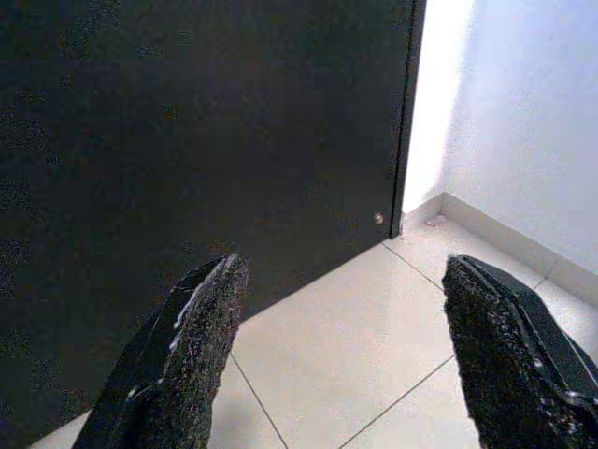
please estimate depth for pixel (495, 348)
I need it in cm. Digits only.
7.8

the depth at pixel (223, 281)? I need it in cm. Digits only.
9.7

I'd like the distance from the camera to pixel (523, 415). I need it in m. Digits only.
0.069

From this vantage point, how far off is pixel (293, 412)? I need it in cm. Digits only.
85.5

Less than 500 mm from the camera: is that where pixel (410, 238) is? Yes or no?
no

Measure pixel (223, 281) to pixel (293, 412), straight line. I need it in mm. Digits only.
857

